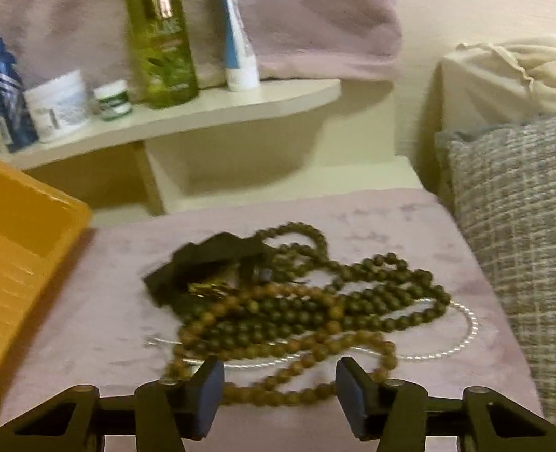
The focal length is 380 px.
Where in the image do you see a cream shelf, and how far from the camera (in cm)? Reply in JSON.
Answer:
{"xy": [228, 106], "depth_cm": 28.6}

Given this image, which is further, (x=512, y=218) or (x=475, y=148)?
(x=475, y=148)

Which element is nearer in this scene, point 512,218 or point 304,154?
point 512,218

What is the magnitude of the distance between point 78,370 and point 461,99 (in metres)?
0.385

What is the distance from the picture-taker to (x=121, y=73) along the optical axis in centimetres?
33.8

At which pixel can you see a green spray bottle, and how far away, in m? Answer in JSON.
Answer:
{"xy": [161, 28], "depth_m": 0.277}

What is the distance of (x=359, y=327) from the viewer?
0.204 m

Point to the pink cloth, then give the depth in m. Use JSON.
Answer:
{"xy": [411, 225], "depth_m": 0.281}

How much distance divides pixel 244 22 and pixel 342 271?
23.3 cm

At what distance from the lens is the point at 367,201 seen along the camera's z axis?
316mm

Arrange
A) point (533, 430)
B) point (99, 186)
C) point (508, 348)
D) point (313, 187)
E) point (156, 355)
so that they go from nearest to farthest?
point (533, 430)
point (508, 348)
point (156, 355)
point (313, 187)
point (99, 186)

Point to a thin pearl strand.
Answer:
(466, 341)

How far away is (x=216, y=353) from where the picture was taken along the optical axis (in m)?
0.200

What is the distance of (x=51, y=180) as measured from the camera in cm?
38.6

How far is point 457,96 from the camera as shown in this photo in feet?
1.091

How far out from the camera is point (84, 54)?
12.72 inches

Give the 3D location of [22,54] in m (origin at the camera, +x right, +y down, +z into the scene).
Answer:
(-0.265, -0.190, 0.313)

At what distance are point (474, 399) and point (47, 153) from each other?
0.357 meters

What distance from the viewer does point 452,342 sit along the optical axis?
186 millimetres

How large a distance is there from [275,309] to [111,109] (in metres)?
0.241

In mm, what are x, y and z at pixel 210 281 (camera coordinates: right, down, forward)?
(-41, 33, 230)
